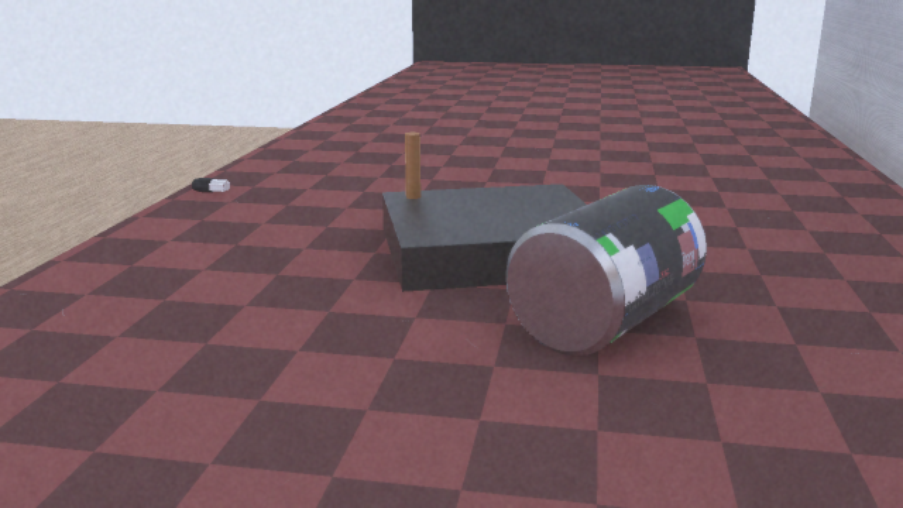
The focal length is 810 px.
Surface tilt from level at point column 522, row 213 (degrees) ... 0
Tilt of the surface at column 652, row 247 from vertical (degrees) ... 33
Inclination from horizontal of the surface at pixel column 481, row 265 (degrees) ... 90
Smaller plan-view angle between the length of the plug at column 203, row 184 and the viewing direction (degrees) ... 75
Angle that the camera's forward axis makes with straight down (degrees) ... 70
